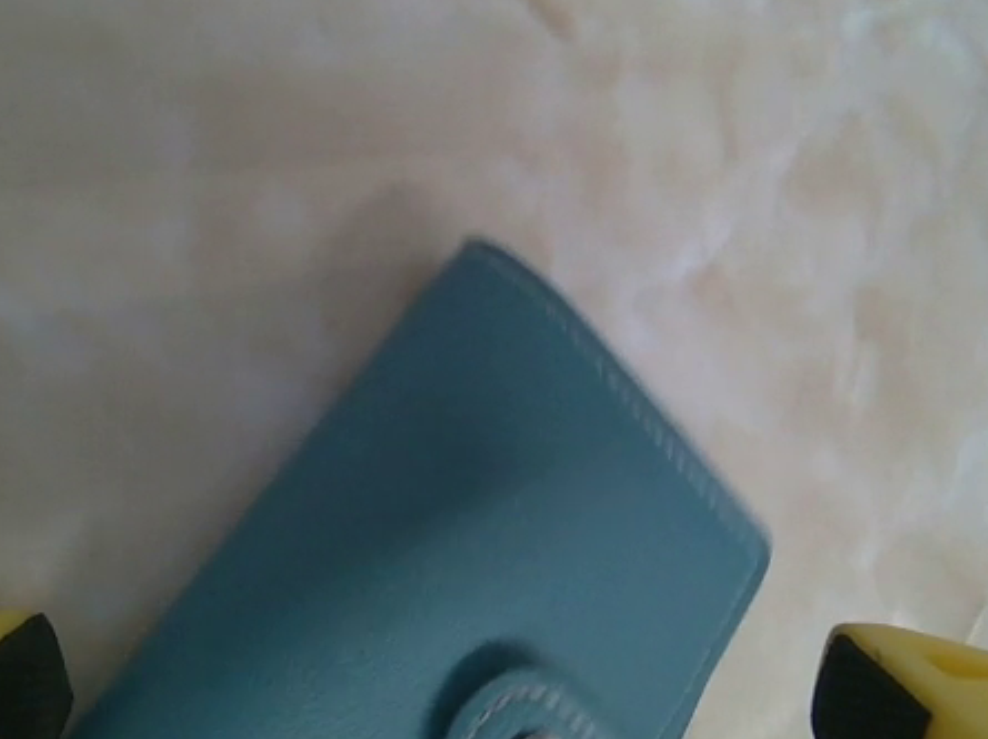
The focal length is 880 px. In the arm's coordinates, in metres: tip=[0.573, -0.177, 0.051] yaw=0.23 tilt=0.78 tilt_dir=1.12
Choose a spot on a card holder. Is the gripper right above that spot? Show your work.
Card holder: pixel (440, 657)
Spot straight below the gripper: (379, 639)
Offset right in the image: about 0.009 m
Offset up in the image: about -0.003 m
Image right, in the arm's axes = (cos(yaw), sin(yaw)) = (cos(0.23), sin(0.23)) = (0.974, 0.228)
Image up, in the arm's axes = (-sin(yaw), cos(yaw)) = (-0.228, 0.974)
Move = offset right * image right + offset up * image up = 0.009 * (0.974, 0.228) + (-0.003) * (-0.228, 0.974) = (0.009, -0.001) m
Goal = tip + move = (0.573, -0.177) + (0.009, -0.001) = (0.582, -0.178) m
Length of the move = sqrt(0.009^2 + (-0.001)^2) = 0.009 m
Lined up (within 0.02 m)? 0.009 < 0.02, so yes
